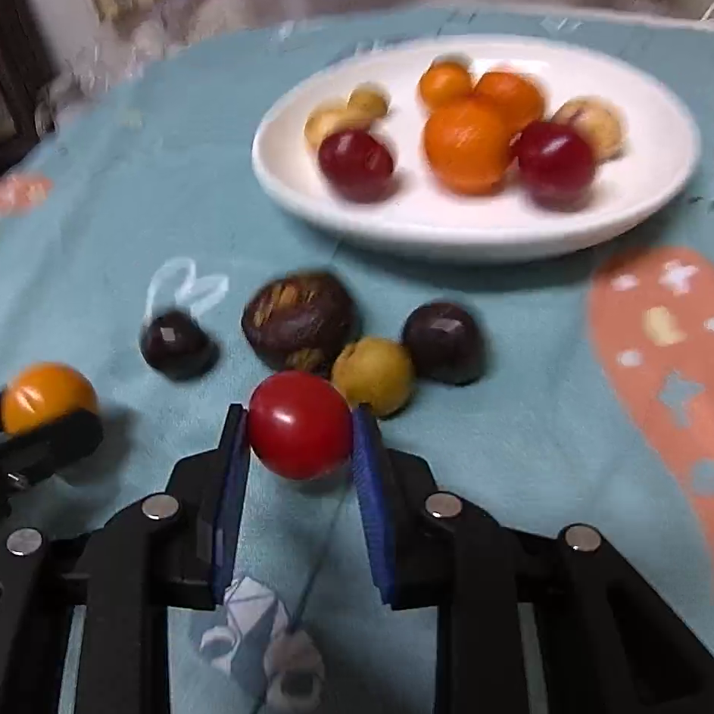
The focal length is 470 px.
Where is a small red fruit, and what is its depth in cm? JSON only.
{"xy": [300, 425], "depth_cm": 11.7}
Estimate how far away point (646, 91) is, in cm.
20.6
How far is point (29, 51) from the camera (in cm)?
120.3
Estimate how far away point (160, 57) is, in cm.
121.4
